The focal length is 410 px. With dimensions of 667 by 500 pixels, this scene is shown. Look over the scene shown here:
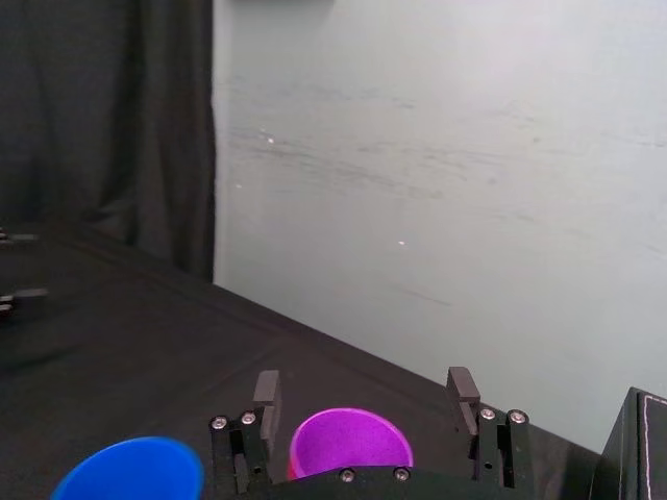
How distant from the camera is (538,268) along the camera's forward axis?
2.039 ft

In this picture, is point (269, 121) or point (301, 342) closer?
point (301, 342)

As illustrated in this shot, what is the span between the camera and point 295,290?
890mm

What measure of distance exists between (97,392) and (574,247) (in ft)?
2.023

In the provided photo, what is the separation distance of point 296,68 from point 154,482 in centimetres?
72.1

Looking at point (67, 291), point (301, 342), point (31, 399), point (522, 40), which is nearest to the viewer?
point (31, 399)

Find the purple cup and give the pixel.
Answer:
[351, 443]

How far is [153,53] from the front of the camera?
781 millimetres

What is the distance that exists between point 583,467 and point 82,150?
2.897 feet

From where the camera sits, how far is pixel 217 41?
2.740 feet

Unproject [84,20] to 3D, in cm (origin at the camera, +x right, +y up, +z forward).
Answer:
(-43.4, 40.7, 69.9)

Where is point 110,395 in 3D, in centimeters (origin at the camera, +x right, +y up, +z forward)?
(-20.1, -12.3, 36.1)

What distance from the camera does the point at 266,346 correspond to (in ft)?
1.516

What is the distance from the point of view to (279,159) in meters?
0.833

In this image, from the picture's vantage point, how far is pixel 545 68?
0.560 meters

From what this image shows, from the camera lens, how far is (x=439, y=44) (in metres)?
0.625

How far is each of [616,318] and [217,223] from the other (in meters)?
0.794

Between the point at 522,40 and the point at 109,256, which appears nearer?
the point at 522,40
